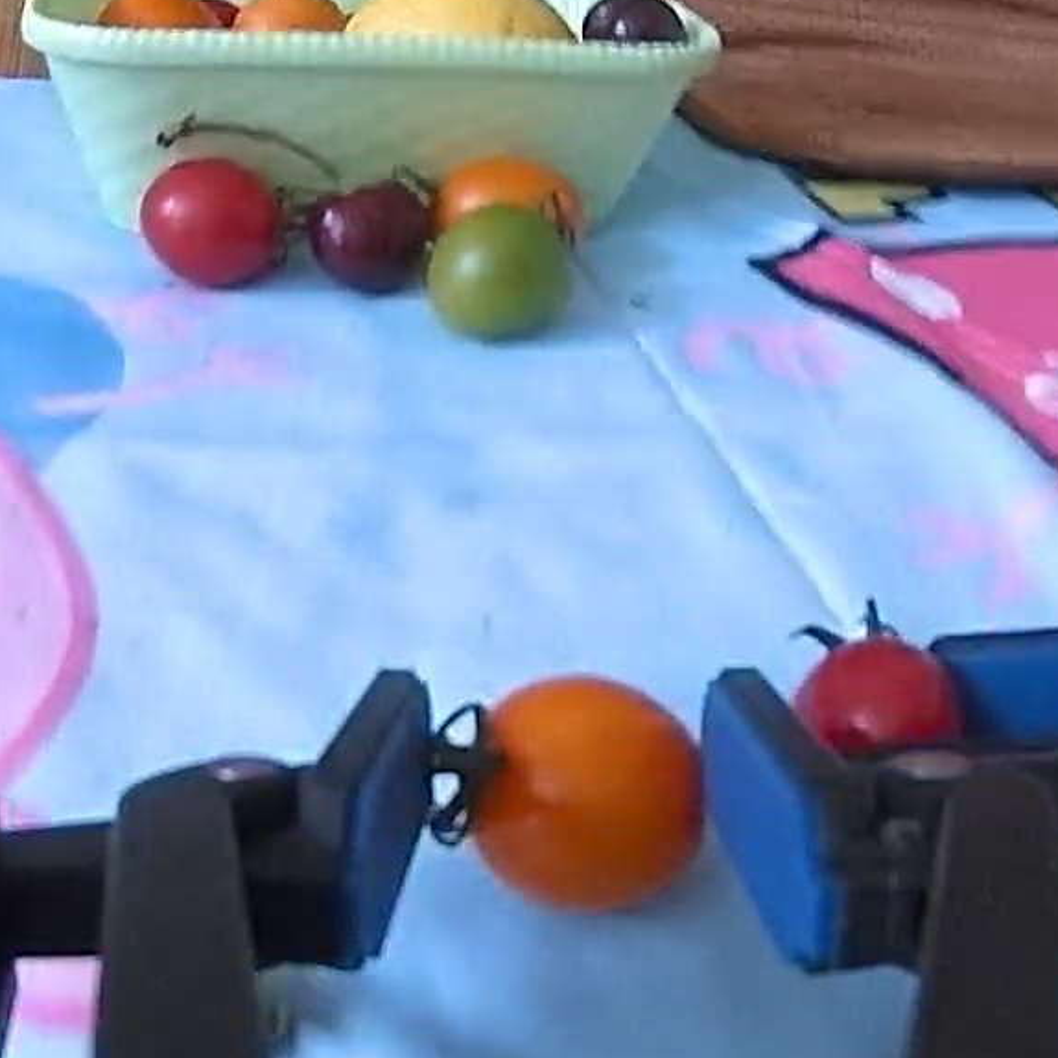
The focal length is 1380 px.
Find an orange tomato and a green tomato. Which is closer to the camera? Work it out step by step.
Orange tomato: at (592, 791), depth ≈ 14.7 cm
Green tomato: at (498, 268), depth ≈ 27.6 cm
Comparison: 14.7 < 27.6
Closer to the camera: orange tomato
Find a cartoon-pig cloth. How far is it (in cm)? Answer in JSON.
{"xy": [367, 446], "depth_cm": 24.5}
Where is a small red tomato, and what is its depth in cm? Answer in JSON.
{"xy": [876, 692], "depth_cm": 17.2}
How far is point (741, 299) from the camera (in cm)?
31.9
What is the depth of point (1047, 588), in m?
0.231
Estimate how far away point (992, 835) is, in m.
0.085
